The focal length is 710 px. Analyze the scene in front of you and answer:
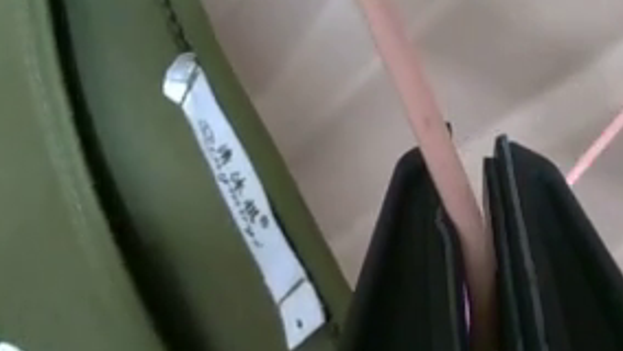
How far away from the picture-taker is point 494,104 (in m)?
0.714

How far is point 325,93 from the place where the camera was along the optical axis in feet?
2.554

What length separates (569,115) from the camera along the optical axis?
2.264 ft

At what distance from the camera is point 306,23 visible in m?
0.710

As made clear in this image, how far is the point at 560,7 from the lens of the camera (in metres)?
0.591

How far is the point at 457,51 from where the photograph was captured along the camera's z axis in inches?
26.57

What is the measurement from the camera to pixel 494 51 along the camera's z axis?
0.653 metres

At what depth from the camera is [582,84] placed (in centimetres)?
65.4
